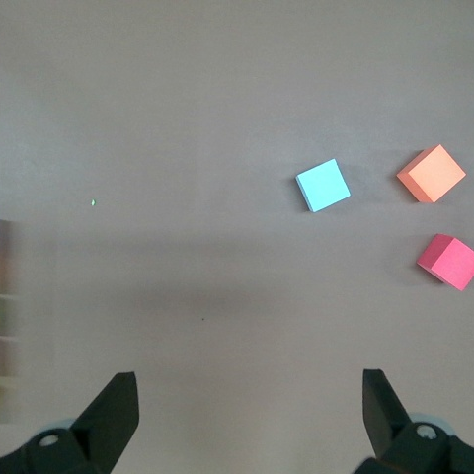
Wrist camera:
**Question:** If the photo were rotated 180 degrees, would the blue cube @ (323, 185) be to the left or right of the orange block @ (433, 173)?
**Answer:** Right.

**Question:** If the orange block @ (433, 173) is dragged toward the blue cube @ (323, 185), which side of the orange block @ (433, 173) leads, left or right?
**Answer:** Left.

